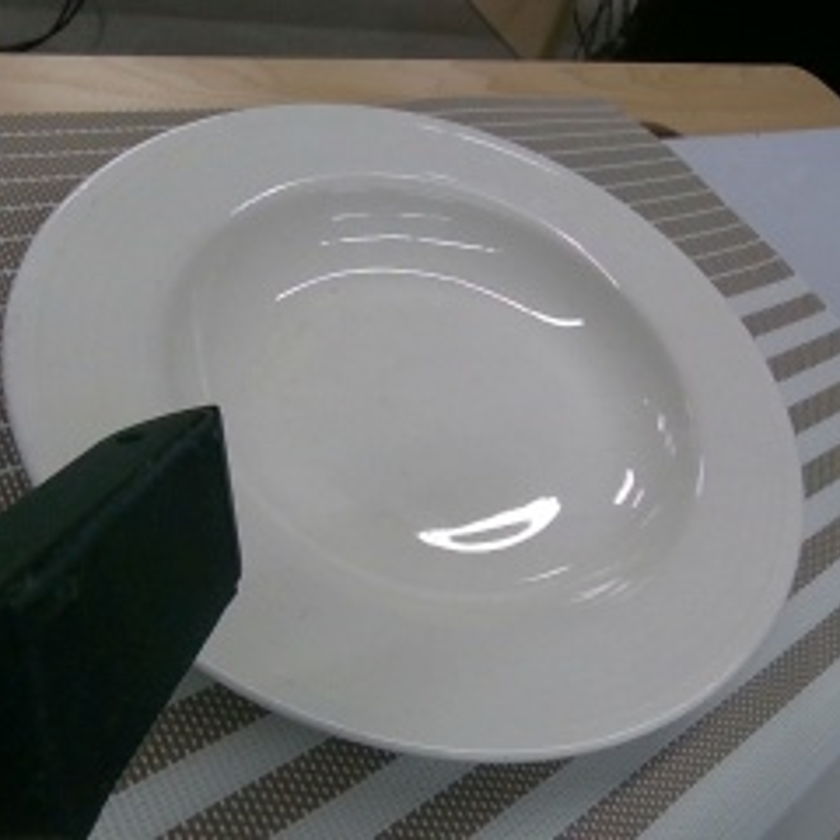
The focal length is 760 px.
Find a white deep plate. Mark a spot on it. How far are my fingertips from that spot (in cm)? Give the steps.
Where the fingertips would meet: pixel (595, 433), depth ≈ 11.2 cm
White deep plate: pixel (334, 271), depth ≈ 24.1 cm
Ahead = object depth − fingertip depth = 24.1 − 11.2 = 12.9 cm
Right of the fingertips ≈ -7.1 cm
Down from the fingertips ≈ -4.9 cm
Straight-line distance = √(ahead² + right² + down²) = √(12.9² + (-7.1)² + (-4.9)²) = 15.5 cm
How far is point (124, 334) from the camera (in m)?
0.179
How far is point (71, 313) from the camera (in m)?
0.173
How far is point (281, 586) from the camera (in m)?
0.159
